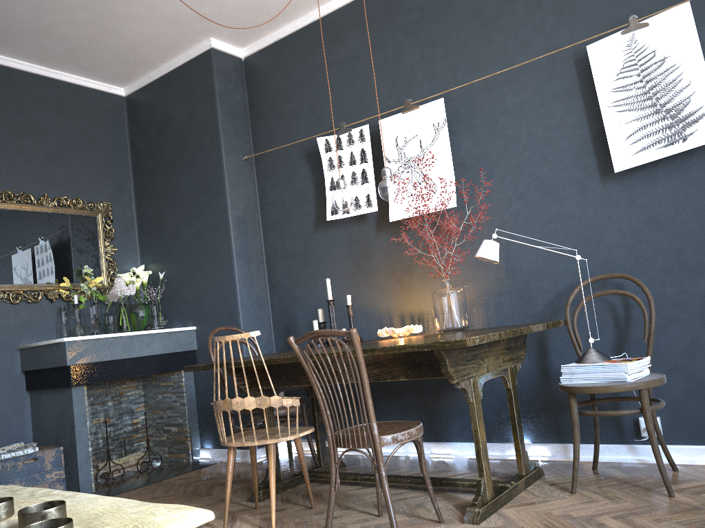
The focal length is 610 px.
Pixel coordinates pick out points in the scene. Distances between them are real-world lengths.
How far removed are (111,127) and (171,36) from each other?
40.9 inches

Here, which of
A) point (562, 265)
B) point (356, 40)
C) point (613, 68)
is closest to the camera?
point (613, 68)

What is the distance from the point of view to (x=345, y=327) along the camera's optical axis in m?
4.06

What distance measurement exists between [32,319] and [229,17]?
2.46m

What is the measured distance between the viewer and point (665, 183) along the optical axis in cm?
291

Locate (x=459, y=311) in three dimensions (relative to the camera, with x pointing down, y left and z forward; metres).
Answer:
(0.20, -0.57, 3.24)

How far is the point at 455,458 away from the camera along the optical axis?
3.49 m

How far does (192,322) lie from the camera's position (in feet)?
14.9

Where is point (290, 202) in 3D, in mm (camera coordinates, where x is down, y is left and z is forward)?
(-509, 440, 4354)

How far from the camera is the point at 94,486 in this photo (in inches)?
156

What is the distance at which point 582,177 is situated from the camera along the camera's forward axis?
3.14 meters

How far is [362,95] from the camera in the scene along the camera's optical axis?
397cm

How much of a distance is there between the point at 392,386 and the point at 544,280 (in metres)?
1.17

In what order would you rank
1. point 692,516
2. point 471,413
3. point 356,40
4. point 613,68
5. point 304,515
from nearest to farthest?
point 692,516 → point 471,413 → point 304,515 → point 613,68 → point 356,40

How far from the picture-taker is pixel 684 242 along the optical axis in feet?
9.38

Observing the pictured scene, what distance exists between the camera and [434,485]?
2847 mm

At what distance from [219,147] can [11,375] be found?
6.79ft

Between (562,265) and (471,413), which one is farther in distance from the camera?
(562,265)

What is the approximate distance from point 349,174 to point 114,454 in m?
2.67

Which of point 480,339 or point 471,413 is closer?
point 480,339

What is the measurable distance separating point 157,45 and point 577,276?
3.29 metres

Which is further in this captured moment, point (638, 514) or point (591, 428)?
point (591, 428)

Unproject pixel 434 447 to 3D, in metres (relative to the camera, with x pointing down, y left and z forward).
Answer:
(1.03, -0.48, 3.63)
